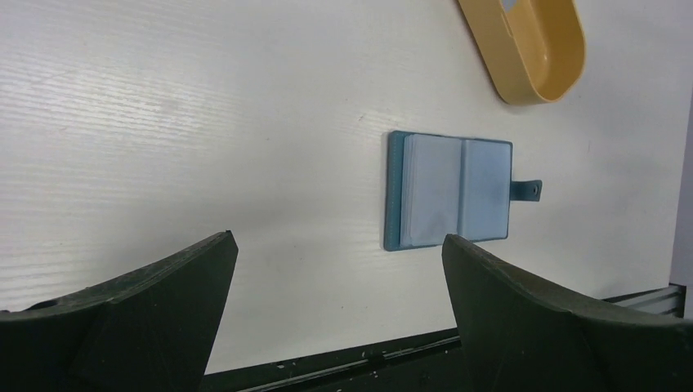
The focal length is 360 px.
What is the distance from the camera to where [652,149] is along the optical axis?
54.8cm

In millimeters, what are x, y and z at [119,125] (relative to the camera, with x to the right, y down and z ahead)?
(-137, -44, 208)

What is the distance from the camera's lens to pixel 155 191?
22.0cm

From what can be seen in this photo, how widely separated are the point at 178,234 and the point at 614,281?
58.9 cm

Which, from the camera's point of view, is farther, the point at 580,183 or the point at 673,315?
the point at 673,315

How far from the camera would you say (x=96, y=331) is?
0.226 feet

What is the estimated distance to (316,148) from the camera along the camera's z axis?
10.66 inches

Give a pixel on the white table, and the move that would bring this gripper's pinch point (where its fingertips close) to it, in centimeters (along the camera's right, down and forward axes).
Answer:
(204, 122), offset (-9.1, -6.7, 8.1)

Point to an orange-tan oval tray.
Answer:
(535, 61)

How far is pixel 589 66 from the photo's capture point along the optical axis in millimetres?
444

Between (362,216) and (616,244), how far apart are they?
0.442 m

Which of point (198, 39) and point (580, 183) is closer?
point (198, 39)

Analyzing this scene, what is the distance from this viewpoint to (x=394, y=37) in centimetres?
29.8

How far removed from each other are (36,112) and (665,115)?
775 millimetres

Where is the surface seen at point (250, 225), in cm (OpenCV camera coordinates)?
(-7.1, 1.8, 25.1)

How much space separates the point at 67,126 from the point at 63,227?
0.057 metres

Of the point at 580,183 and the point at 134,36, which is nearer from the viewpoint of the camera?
the point at 134,36

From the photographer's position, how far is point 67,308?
0.070m

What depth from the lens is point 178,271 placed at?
10.0cm
